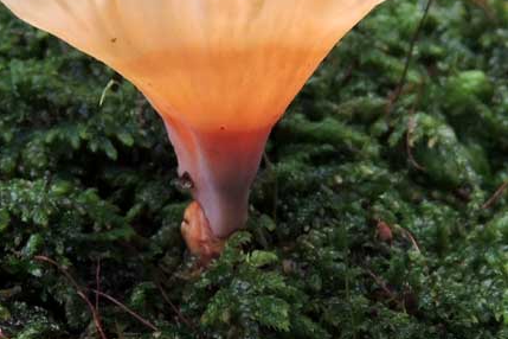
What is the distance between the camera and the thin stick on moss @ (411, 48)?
7.0 inches
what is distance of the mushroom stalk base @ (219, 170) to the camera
5.9 inches
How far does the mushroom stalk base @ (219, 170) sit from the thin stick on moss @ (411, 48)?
1.7 inches
